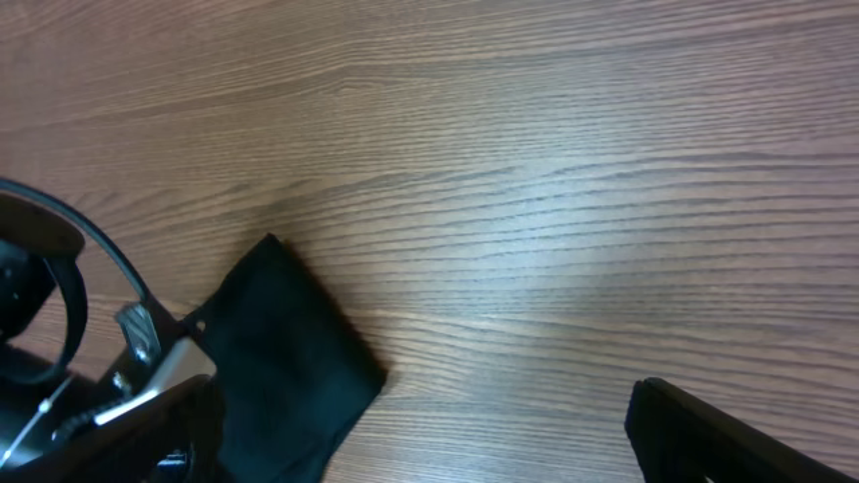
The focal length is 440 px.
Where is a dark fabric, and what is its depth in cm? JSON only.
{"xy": [299, 380], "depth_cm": 38.3}
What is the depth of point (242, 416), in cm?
40.3
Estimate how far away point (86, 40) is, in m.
0.514
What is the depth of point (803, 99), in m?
0.287
